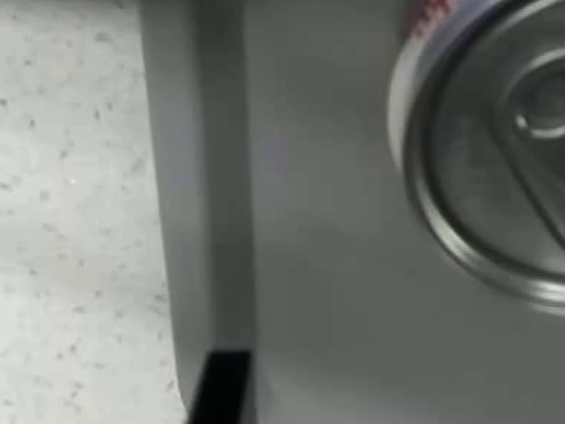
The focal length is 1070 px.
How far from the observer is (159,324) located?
0.988ft

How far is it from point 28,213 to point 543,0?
7.38 inches

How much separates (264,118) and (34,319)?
0.10m

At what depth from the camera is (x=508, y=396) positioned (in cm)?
30.1

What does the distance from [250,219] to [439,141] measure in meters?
0.14

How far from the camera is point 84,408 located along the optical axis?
1.057 feet

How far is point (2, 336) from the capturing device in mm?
309

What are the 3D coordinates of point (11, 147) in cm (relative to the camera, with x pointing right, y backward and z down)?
(-6.7, -27.2, -1.6)

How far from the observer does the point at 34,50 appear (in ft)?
0.84

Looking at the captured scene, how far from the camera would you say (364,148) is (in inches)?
10.22

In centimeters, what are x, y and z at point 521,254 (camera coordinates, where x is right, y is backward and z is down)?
(3.3, -14.5, 0.6)

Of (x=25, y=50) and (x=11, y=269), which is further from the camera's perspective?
(x=11, y=269)

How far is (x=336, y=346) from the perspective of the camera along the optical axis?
296 mm

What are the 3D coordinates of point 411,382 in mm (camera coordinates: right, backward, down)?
(37, -301, 49)

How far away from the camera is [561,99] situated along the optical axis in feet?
0.43

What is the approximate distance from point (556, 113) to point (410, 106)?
1.8 centimetres

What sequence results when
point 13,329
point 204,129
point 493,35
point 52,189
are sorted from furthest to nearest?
point 13,329
point 52,189
point 204,129
point 493,35

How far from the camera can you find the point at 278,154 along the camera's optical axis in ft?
0.86

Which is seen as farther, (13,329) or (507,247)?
(13,329)

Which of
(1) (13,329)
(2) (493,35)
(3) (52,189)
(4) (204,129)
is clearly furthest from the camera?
(1) (13,329)

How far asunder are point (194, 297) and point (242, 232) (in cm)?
2.1

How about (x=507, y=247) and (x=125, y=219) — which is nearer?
(x=507, y=247)

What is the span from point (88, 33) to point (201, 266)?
0.206ft
